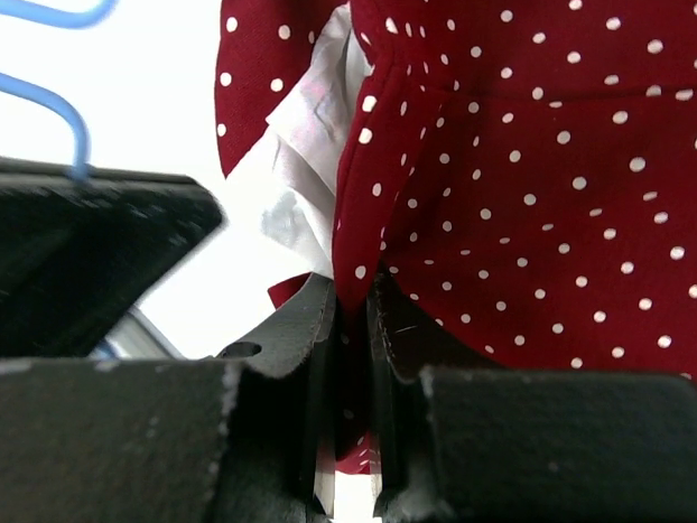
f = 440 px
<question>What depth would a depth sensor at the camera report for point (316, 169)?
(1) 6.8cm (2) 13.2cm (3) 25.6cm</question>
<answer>2</answer>
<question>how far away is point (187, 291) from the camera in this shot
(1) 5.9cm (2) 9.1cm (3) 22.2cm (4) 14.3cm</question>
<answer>3</answer>
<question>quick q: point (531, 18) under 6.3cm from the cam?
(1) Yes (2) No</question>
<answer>2</answer>
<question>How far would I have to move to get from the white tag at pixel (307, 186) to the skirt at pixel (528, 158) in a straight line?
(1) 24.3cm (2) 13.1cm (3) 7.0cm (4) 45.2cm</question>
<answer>3</answer>
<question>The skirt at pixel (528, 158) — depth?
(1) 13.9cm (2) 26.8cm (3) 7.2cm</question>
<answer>1</answer>
